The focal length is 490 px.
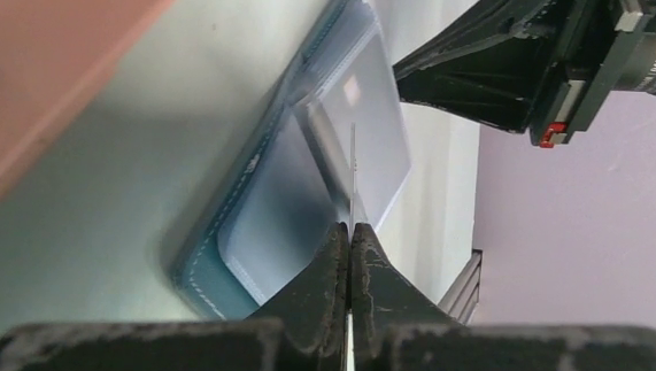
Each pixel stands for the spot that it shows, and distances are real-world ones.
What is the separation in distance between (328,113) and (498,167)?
0.542 meters

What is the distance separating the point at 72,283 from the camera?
11.3cm

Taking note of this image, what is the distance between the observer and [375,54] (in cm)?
20.9

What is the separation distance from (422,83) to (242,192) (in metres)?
0.136

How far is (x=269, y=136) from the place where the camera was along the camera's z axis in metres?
0.171

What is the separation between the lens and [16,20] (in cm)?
8.5

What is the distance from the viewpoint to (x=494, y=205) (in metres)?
0.687

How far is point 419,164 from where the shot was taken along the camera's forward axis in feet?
1.206

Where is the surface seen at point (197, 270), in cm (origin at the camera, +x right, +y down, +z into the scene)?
(-3.7, 2.4, 14.3)

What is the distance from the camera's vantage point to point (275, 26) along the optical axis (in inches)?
6.94

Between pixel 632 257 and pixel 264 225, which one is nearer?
pixel 264 225

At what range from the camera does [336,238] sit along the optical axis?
0.129 m

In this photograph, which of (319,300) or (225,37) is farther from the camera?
(225,37)

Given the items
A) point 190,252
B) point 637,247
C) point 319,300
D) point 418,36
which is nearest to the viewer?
point 319,300

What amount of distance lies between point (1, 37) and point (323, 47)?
12.8 centimetres

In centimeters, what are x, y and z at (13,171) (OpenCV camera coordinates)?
(-3.4, -0.2, 5.5)
